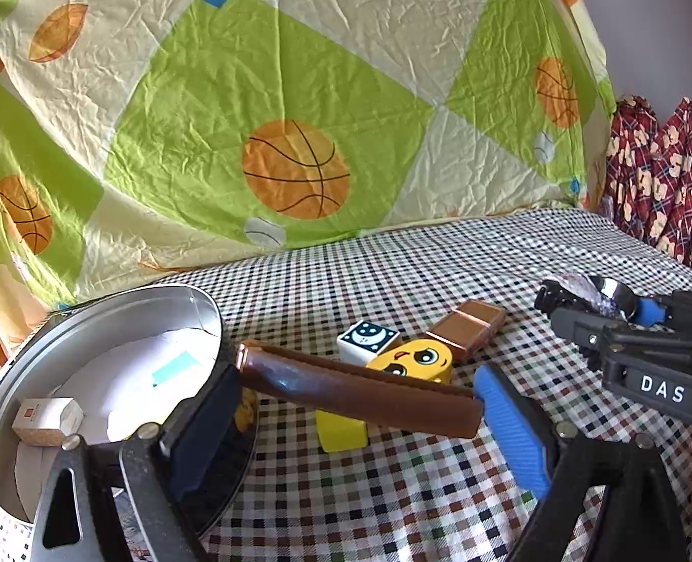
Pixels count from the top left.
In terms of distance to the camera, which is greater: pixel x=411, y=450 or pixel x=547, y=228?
pixel x=547, y=228
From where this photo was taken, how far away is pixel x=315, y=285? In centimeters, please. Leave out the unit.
38.6
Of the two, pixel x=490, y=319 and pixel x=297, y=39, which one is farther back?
pixel x=297, y=39
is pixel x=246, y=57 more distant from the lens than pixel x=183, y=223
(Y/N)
N
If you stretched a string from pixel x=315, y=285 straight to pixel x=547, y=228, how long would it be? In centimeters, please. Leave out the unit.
40.4
